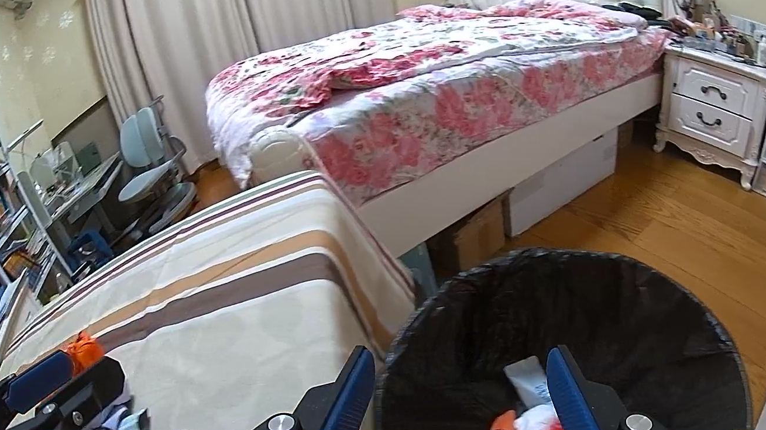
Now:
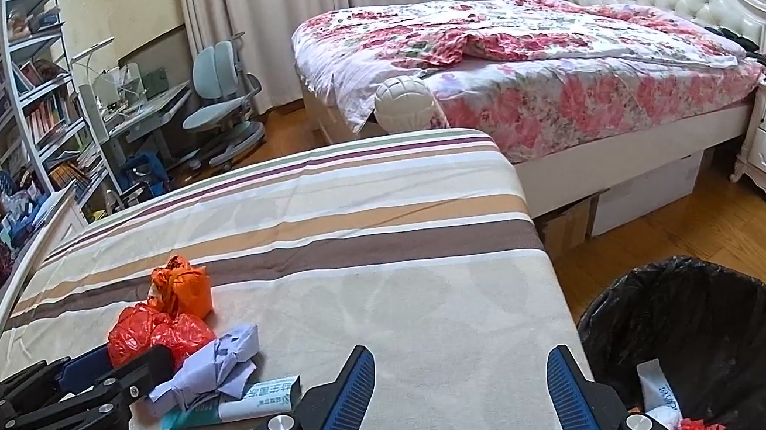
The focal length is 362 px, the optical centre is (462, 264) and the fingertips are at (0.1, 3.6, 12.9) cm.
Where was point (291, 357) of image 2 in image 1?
[147, 396]
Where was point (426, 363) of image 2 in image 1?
[219, 390]
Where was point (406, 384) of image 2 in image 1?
[205, 408]
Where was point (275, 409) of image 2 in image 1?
out of view
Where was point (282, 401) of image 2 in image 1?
[133, 428]
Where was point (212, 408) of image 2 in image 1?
out of view
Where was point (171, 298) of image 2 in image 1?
[78, 364]
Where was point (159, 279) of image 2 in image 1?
[70, 352]
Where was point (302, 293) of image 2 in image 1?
[157, 346]
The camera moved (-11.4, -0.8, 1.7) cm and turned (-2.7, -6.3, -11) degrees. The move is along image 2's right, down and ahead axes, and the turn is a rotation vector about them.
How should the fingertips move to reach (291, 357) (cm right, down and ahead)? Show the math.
In image 1: (147, 396)
Lens distortion: too large to triangulate
Depth by eye ≈ 16.7 cm
Right of the camera ≈ -8.8 cm
Down from the camera ≈ 4.8 cm
From the fingertips = (right, down, depth) − fingertips = (-8.8, 4.8, 16.7) − (0.1, 3.6, 12.9) = (-8.9, 1.2, 3.8) cm
Would the fingertips close on that exact spot? no
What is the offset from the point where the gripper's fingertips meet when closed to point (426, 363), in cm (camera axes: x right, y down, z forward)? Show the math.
In image 1: (219, 390)
Lens distortion: too large to triangulate
Depth by eye ≈ 16.4 cm
Right of the camera = (x − centre x) × depth / focal length = (426 − 462) × 16.4 / 362 = -1.6 cm
Down from the camera = (y − centre y) × depth / focal length = (363 − 264) × 16.4 / 362 = 4.5 cm
From the fingertips = (right, down, depth) − fingertips = (-1.6, 4.5, 16.4) − (0.1, 3.6, 12.9) = (-1.7, 0.9, 3.5) cm
Would the fingertips close on that exact spot? no
